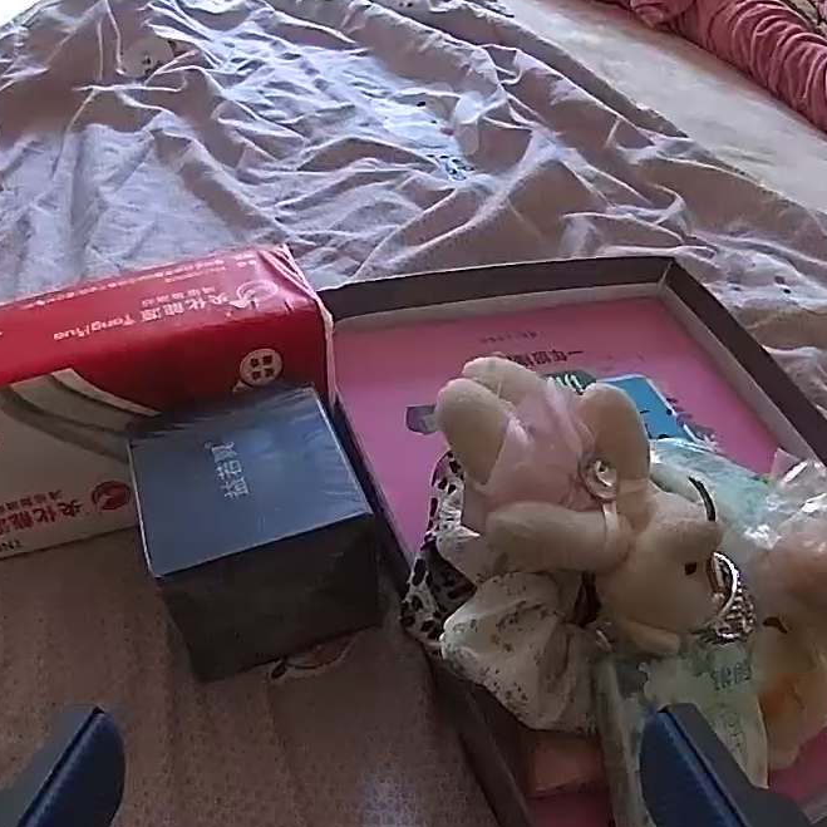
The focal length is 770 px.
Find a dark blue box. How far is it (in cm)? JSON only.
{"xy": [257, 525], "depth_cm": 24.2}
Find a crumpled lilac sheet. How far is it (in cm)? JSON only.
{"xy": [193, 131], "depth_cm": 54.5}
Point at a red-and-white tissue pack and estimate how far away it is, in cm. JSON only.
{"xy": [70, 393], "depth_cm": 26.0}
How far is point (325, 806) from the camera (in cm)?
24.4
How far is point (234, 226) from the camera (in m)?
0.462
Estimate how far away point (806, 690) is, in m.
0.238
